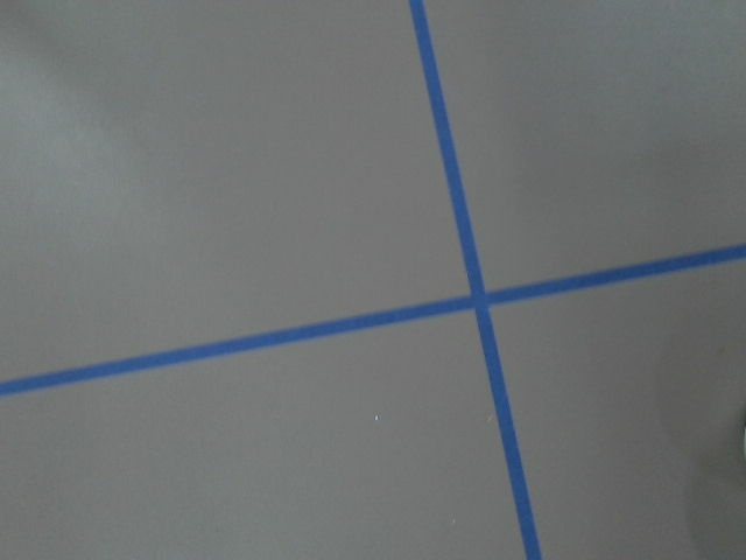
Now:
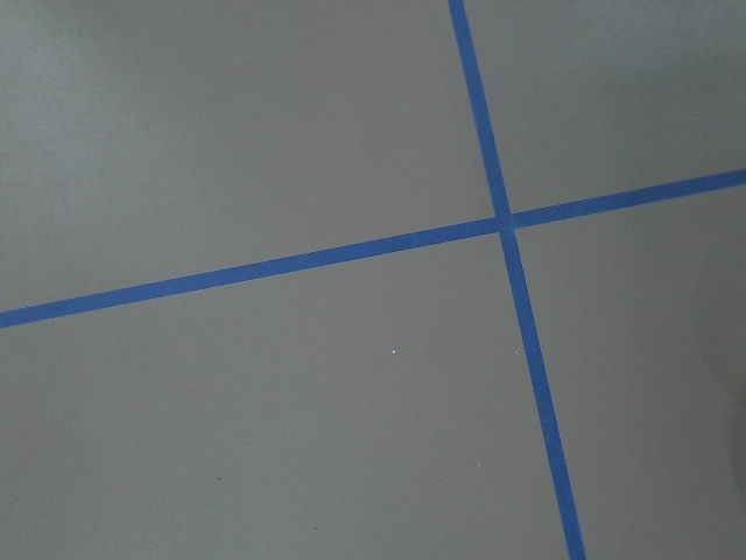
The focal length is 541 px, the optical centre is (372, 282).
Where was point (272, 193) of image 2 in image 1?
[267, 271]
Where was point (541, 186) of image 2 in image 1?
[514, 266]
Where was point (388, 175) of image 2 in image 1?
[373, 255]
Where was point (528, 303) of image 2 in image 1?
[501, 375]
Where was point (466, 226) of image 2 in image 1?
[444, 303]
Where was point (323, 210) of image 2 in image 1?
[313, 287]
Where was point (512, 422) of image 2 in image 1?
[485, 485]
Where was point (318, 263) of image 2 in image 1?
[309, 336]
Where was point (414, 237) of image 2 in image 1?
[396, 313]
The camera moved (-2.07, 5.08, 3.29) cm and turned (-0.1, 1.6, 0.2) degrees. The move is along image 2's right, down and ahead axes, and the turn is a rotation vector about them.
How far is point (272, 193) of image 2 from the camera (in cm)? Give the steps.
Same point in image 1: (267, 271)
Lens distortion: small
With the camera's turn undone = (267, 271) rotated by (0.1, -1.6, -0.2) degrees = (251, 270)
Disparity in y = 270 − 193 = 77 px
Pixels from centre = 270 − 282 = -12 px
Depth = (focal length × move down − pixels from centre × move ahead) / disparity = (541 × 5.08 − (-12) × 3.29) / 77 = (2748.28 − (-39.48)) / 77 = 2787.76 / 77 = 36.2 cm
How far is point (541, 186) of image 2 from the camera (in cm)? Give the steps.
Same point in image 1: (514, 266)
Lens distortion: small
With the camera's turn undone = (514, 266) rotated by (0.1, -1.6, -0.2) degrees = (498, 265)
Disparity in y = 265 − 186 = 79 px
Pixels from centre = 265 − 282 = -17 px
Depth = (focal length × move down − pixels from centre × move ahead) / disparity = (541 × 5.08 − (-17) × 3.29) / 79 = (2748.28 − (-55.93)) / 79 = 2804.21 / 79 = 35.5 cm
